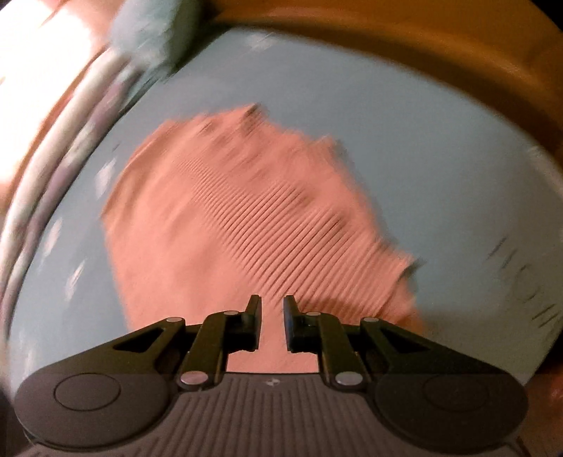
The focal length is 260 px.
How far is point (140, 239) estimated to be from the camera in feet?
0.903

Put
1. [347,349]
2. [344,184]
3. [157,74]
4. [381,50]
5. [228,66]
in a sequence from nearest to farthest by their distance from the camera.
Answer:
[347,349]
[344,184]
[381,50]
[228,66]
[157,74]

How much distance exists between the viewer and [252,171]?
0.233m

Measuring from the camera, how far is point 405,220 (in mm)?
176

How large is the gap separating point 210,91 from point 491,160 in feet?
1.268

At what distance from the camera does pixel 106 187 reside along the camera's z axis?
16.08 inches

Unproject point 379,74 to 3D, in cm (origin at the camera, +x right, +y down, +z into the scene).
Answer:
(11.8, -18.7, 22.9)

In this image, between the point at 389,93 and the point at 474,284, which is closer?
the point at 474,284

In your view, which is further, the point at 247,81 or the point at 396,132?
the point at 247,81

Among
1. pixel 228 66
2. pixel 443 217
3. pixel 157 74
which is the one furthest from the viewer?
pixel 157 74

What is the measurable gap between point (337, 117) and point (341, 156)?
5.2cm

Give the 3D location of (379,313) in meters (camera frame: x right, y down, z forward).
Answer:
(0.067, 0.043, 0.150)

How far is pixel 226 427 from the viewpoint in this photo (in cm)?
4.1

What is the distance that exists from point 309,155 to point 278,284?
0.116 metres

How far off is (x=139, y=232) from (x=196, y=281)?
0.402 feet

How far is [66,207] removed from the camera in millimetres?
503

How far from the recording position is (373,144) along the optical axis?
0.680 ft

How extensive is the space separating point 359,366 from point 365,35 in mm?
345

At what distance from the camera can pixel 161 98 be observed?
1.438 feet

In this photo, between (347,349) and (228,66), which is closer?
(347,349)

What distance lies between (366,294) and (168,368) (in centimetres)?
12.7

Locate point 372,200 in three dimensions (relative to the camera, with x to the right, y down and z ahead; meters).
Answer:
(0.078, -0.034, 0.192)

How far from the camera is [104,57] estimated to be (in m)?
0.552
